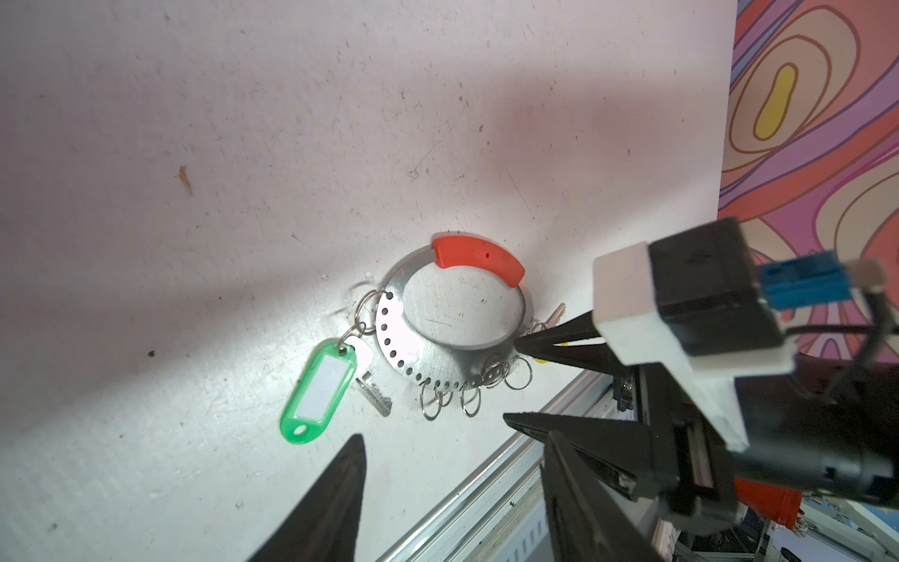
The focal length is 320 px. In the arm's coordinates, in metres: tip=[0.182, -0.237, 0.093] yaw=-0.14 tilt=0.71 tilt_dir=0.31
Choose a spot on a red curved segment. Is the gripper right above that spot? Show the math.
Red curved segment: at (460, 250)
Where the gripper would land: (347, 359)
Error right in the picture ~ 0.072 m
Error up in the picture ~ 0.047 m
Picture right, in the arm's axes = (cos(yaw), sin(yaw)) = (cos(-0.14), sin(-0.14)) = (0.990, -0.140)
Picture up, in the arm's axes = (-sin(yaw), cos(yaw)) = (0.140, 0.990)
Move = error right * picture right + error up * picture up = 0.072 * (0.990, -0.140) + 0.047 * (0.140, 0.990) = (0.078, 0.036) m
Goal = tip + move = (0.182, -0.237) + (0.078, 0.036) = (0.260, -0.201) m
Distance to move = sqrt(0.078**2 + 0.036**2) = 0.086 m
Lined up (within 0.02 m)? 0.086 >= 0.02, so no
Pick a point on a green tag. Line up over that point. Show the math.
Green tag: at (326, 379)
Where the gripper would land: (347, 359)
Error right in the picture ~ -0.011 m
Error up in the picture ~ -0.008 m
Picture right, in the arm's axes = (cos(yaw), sin(yaw)) = (cos(-0.14), sin(-0.14)) = (0.990, -0.140)
Picture up, in the arm's axes = (-sin(yaw), cos(yaw)) = (0.140, 0.990)
Move = error right * picture right + error up * picture up = -0.011 * (0.990, -0.140) + (-0.008) * (0.140, 0.990) = (-0.012, -0.006) m
Goal = tip + move = (0.182, -0.237) + (-0.012, -0.006) = (0.170, -0.243) m
Distance to move = sqrt((-0.012)**2 + (-0.006)**2) = 0.013 m
Lined up before moving (within 0.02 m)? 0.013 < 0.02, so yes
